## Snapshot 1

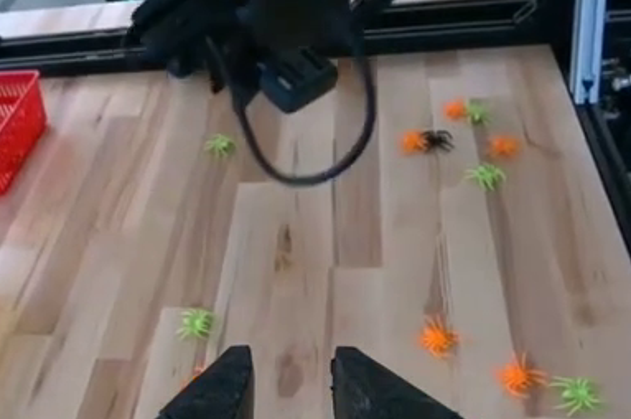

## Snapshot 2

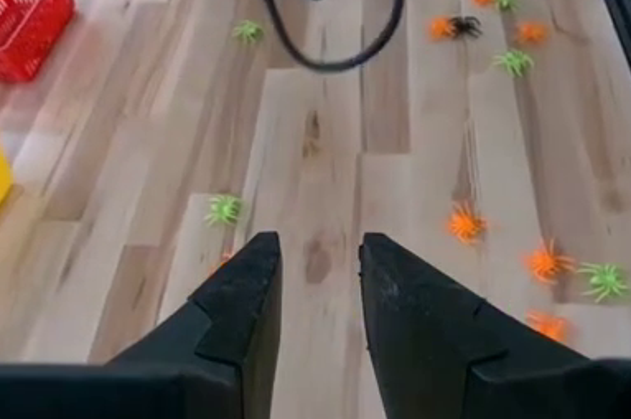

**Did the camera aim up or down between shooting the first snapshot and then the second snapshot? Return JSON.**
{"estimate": "down"}

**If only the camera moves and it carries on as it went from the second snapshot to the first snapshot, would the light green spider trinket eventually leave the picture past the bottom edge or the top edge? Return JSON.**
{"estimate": "the bottom edge"}

